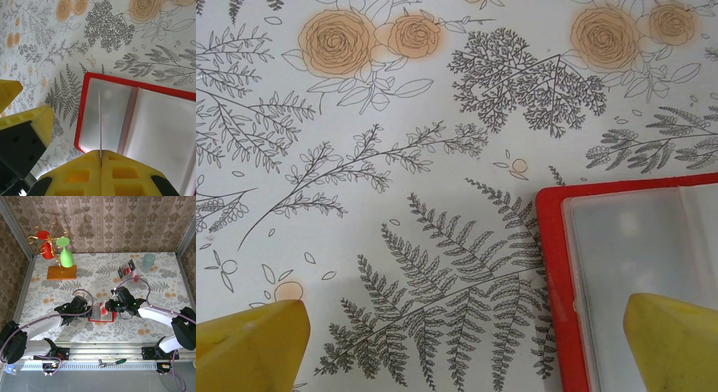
For the fingers to line up with the red card holder at (552, 279), the hand should shift 1.6 inches right.
Along the tool axis, the red card holder at (552, 279) sits beyond the tool tip by 1.7 inches.
